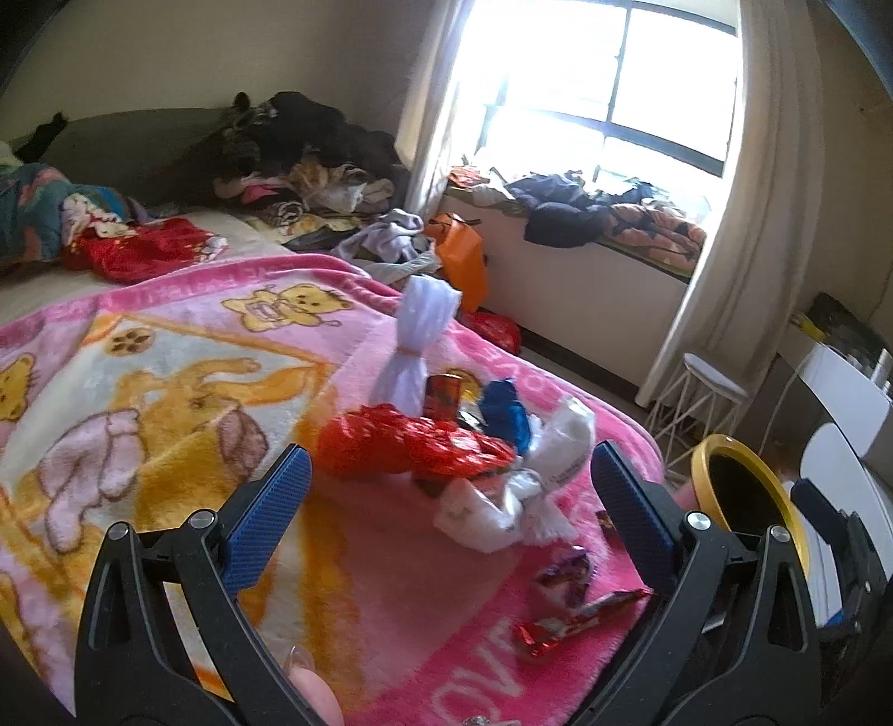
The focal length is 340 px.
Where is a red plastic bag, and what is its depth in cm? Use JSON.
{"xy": [373, 439], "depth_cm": 23.7}
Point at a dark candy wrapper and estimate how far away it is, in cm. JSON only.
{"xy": [537, 639], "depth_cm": 15.8}
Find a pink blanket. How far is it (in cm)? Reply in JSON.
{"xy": [361, 576], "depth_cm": 18.7}
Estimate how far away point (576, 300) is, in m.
1.538
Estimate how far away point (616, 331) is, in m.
1.460
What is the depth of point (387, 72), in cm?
173.4
